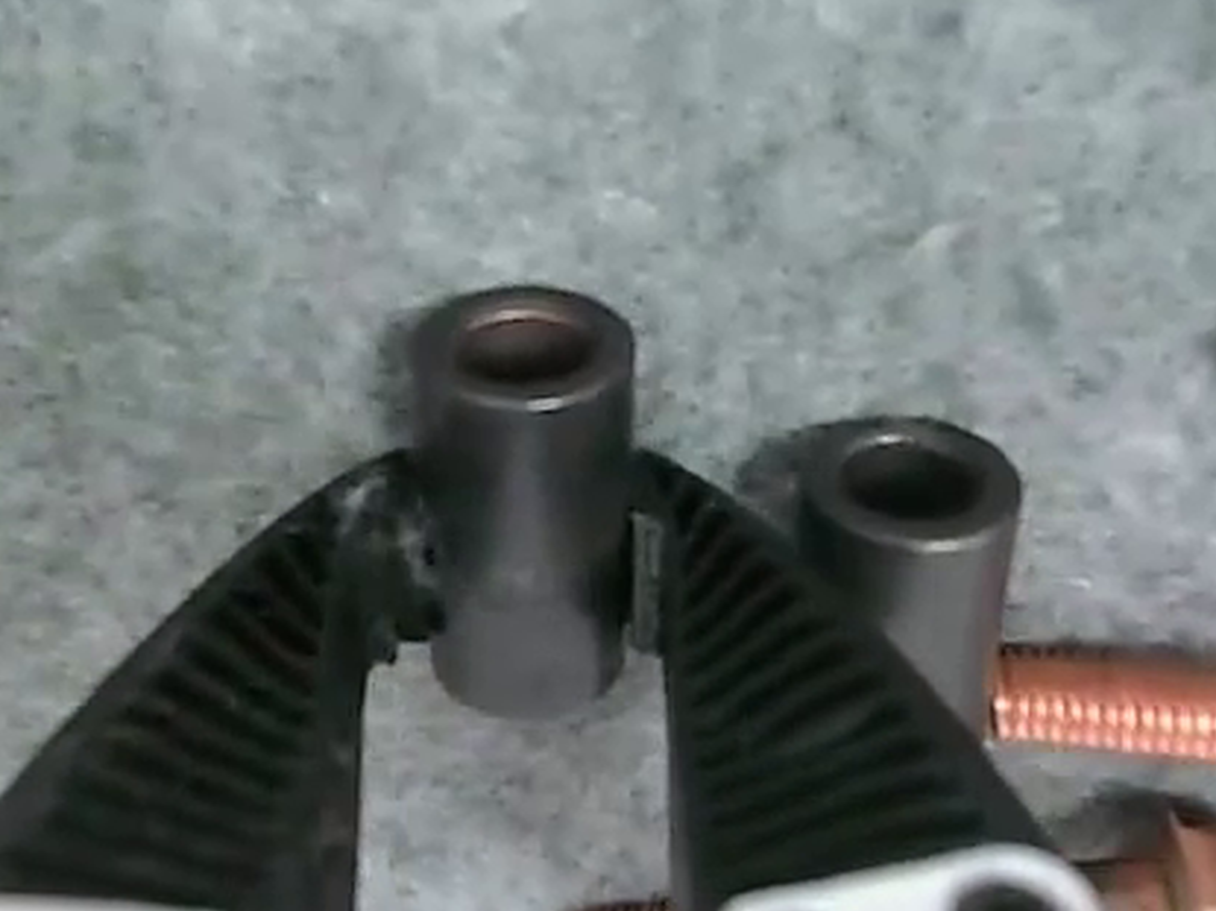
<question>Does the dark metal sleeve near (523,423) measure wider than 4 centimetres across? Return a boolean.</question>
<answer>False</answer>
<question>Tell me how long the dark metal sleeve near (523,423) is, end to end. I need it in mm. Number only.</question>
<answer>37</answer>
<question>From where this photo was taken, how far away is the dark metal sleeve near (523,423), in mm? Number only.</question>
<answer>96</answer>
